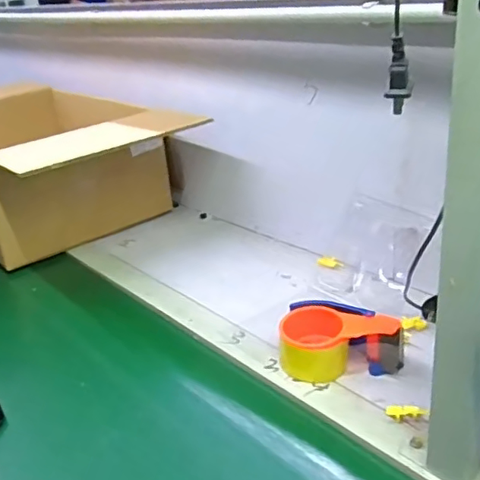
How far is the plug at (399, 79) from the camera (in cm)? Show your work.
Edge pixels: (402, 36), (393, 113)
Real size ≈ 5.4 cm
Apparent size = √((402 - 393)² + (113 - 36)²) = 78 px
Focal length ≈ 570 px
Depth = focal length · real size / apparent size = 570 · 5.4 / 78 = 39.5 cm
